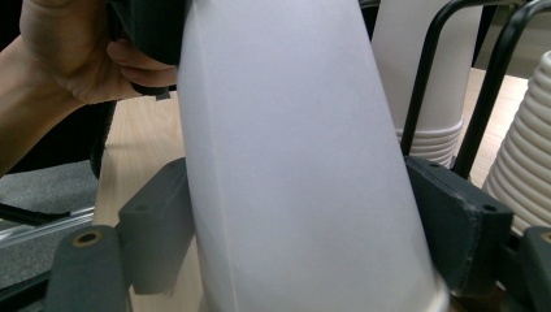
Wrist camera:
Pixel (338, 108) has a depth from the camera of 6 cm.
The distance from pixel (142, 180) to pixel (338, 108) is 22 cm.
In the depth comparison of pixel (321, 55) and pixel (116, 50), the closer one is pixel (321, 55).
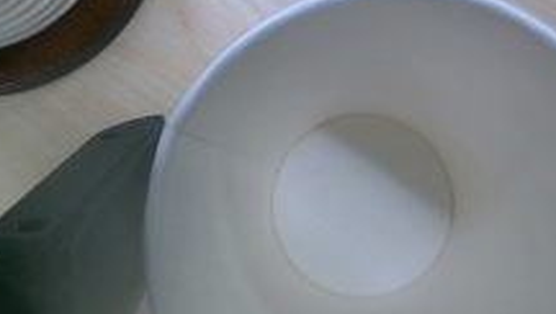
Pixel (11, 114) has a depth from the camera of 18 cm.
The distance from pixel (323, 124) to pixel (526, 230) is 7 cm.
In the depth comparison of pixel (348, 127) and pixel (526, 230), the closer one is pixel (526, 230).
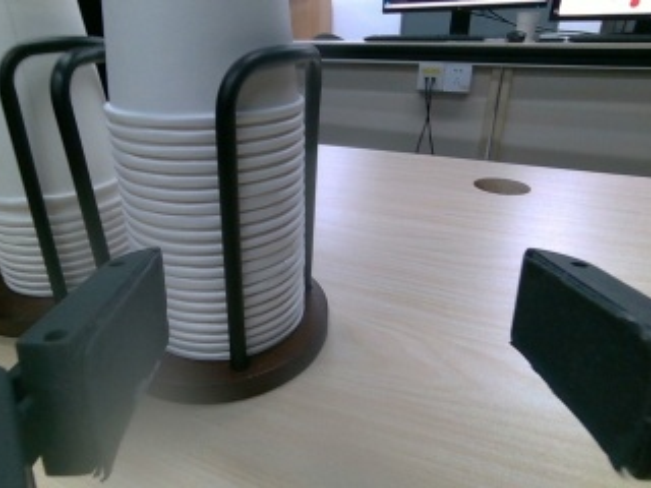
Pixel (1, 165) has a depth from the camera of 19 cm.
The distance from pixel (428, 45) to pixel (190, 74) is 123 cm.
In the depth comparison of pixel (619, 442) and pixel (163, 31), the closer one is pixel (619, 442).
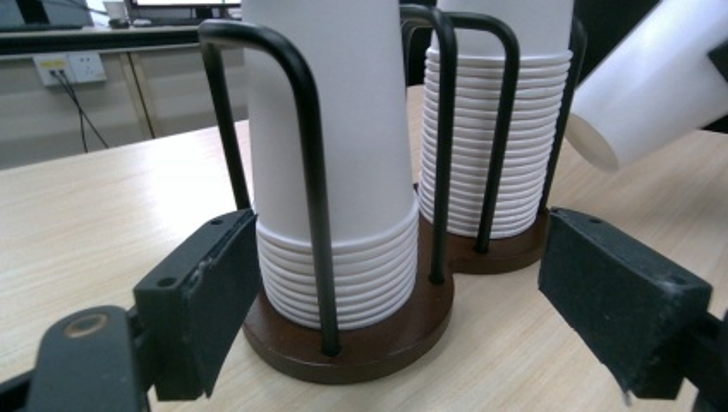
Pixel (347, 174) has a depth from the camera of 13 cm.
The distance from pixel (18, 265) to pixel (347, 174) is 23 cm.
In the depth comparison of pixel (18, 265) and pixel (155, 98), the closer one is pixel (18, 265).
